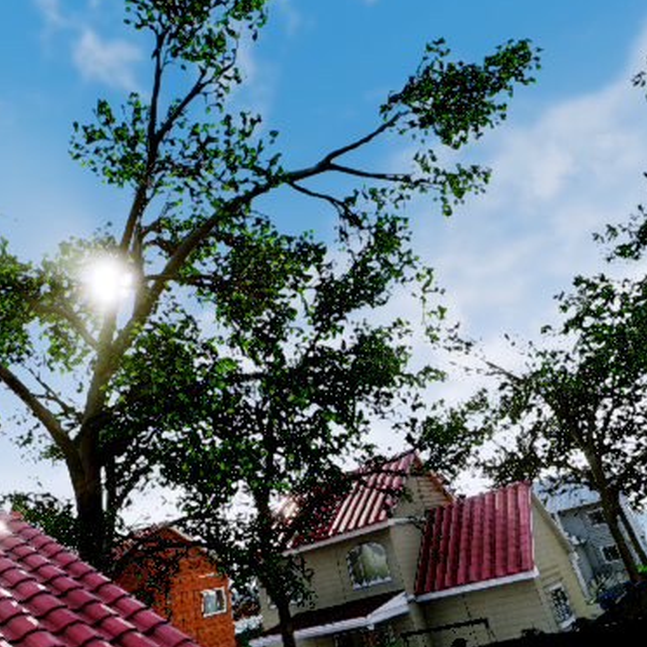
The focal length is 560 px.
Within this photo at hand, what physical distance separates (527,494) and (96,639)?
21.7 meters

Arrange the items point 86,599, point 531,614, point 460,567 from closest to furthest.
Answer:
1. point 86,599
2. point 531,614
3. point 460,567

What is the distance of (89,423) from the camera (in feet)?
57.1

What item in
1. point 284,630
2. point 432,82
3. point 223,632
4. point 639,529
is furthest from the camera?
point 639,529

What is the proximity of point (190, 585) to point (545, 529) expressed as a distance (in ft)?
69.7

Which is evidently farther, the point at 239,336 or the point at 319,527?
the point at 319,527

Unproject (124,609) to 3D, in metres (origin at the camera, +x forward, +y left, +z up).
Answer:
(8.79, 3.04, -4.32)

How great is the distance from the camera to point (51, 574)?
30.3ft

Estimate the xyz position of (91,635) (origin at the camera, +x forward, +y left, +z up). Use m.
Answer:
(7.66, 3.08, -4.10)

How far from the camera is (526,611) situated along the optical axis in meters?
22.2

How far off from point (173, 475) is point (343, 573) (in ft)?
32.8

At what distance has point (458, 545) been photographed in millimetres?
25335

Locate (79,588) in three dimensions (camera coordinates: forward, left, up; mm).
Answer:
(9018, 3838, -4123)

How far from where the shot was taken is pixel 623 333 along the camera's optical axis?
1229 cm

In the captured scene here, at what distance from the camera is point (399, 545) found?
989 inches

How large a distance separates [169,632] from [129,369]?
798 cm

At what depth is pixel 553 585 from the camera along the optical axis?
78.2 ft

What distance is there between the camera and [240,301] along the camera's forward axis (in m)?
21.1

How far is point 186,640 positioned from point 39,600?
2.24 metres

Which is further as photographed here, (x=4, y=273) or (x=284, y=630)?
(x=4, y=273)

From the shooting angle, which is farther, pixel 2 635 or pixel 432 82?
pixel 432 82

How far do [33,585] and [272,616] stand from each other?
21409mm

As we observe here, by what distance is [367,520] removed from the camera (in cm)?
2557
